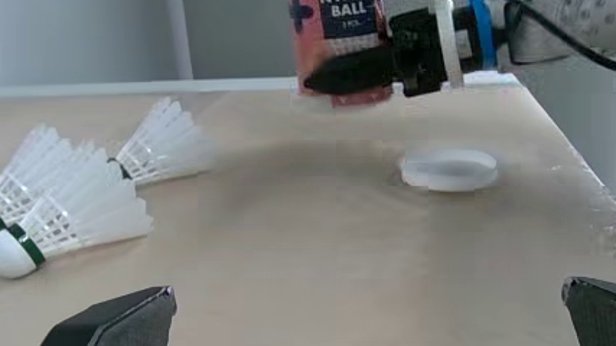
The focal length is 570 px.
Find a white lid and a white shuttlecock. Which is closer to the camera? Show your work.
White lid: pixel (437, 169), depth ≈ 40.7 cm
White shuttlecock: pixel (94, 208), depth ≈ 31.9 cm
Comparison: 31.9 < 40.7
Answer: white shuttlecock
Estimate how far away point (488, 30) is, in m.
0.386
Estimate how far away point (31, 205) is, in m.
0.335
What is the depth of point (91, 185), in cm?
32.4
